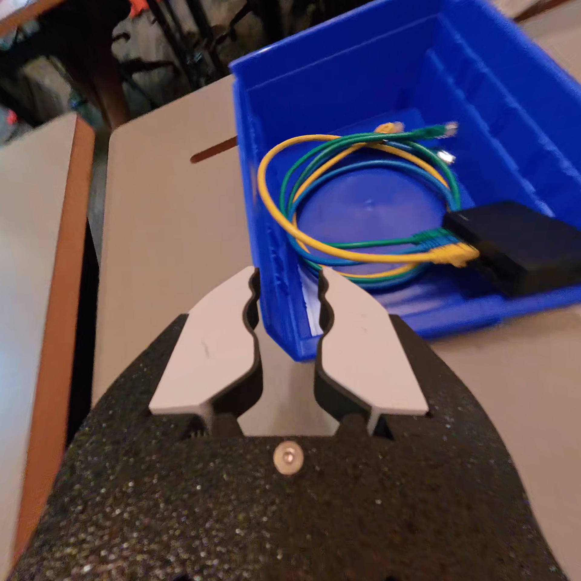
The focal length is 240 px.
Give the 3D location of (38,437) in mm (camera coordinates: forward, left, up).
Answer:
(224, 232, -135)

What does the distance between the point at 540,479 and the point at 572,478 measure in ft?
0.06

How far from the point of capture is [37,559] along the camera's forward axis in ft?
0.13

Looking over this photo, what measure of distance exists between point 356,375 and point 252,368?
0.03 metres

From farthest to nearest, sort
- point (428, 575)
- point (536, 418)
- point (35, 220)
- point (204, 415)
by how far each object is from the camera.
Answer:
point (35, 220) > point (536, 418) > point (204, 415) > point (428, 575)

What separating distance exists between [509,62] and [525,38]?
0.01 metres

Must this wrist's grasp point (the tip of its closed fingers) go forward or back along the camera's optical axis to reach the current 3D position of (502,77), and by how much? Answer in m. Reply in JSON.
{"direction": "forward", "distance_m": 0.043}

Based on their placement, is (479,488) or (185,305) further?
(185,305)

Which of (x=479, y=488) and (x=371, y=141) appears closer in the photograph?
(x=479, y=488)

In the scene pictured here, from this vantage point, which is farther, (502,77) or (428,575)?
(502,77)

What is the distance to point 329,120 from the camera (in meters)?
0.30

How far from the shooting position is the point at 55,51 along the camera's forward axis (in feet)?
3.82

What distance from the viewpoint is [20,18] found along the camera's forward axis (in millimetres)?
946

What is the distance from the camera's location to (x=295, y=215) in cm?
27.3

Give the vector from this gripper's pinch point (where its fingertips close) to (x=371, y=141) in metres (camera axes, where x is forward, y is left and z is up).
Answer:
(0.134, -0.092, 0.159)

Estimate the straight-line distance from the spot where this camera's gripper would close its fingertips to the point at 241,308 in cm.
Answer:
5.5

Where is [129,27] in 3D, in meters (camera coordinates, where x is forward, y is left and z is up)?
(2.384, 1.573, 2.573)

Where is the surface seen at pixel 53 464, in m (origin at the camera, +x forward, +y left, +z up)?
(0.228, 0.222, -0.162)

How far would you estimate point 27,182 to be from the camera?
36.9 centimetres

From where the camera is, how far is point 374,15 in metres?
0.23

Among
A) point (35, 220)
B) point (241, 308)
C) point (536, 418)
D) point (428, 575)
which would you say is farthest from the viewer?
point (35, 220)

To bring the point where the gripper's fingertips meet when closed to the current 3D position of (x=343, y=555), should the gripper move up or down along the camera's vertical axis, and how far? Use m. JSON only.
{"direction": "down", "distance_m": 0.052}

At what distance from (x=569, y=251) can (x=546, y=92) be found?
10.8cm

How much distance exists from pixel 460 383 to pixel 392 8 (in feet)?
1.08

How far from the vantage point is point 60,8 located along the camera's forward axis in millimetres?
1054

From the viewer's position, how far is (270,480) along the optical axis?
0.05 m

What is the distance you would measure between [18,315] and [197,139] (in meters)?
0.33
